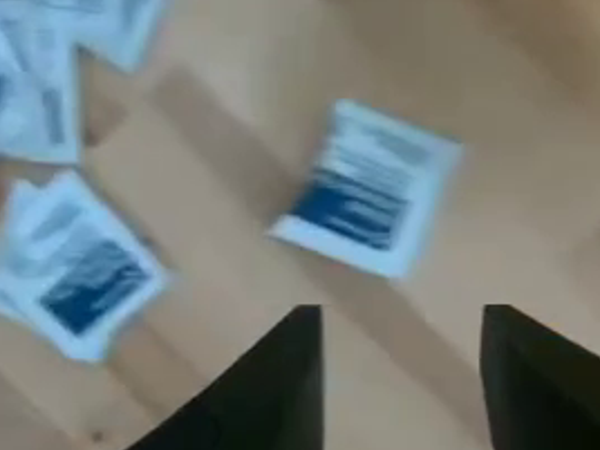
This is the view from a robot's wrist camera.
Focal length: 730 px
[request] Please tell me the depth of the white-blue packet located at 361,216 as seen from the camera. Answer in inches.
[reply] 9.5 in
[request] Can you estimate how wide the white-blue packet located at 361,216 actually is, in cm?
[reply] 4.2 cm
